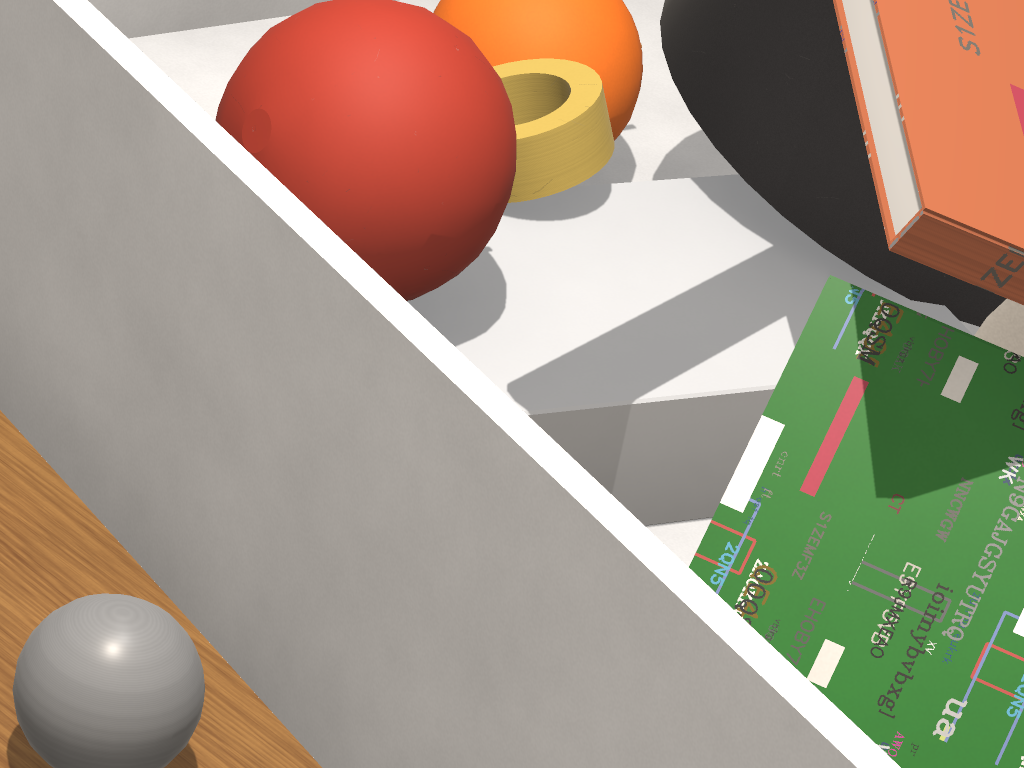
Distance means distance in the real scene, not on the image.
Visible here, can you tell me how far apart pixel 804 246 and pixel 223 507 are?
0.225m

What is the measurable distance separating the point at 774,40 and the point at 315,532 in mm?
237

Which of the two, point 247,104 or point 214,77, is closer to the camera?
point 247,104

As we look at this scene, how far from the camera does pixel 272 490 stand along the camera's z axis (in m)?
0.906

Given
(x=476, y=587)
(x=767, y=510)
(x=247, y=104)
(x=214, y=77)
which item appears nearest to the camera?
(x=476, y=587)

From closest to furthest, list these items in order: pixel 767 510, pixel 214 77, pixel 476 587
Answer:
1. pixel 476 587
2. pixel 767 510
3. pixel 214 77

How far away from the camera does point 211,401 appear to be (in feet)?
3.023

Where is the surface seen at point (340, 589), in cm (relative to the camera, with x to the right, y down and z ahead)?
(-4.0, 4.8, 88.9)

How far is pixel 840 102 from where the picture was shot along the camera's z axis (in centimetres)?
104.2

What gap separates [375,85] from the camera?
952 millimetres

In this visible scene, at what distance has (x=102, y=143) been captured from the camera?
3.090 ft

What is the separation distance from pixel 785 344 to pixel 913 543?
5.54 inches

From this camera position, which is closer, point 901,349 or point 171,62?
point 901,349

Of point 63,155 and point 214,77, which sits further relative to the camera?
point 214,77

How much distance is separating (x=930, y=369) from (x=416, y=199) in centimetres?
13.8

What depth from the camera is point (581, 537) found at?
80.9cm

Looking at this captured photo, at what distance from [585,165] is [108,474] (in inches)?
6.74

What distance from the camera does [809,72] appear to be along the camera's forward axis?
1046 millimetres

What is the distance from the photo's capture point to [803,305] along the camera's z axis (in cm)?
104.9

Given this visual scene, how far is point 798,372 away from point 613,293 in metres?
0.129

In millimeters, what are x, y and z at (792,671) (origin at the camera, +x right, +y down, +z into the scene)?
(56, 58, 771)

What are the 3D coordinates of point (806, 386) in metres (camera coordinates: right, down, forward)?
(0.070, 0.001, 0.912)

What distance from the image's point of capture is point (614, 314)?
3.361 feet
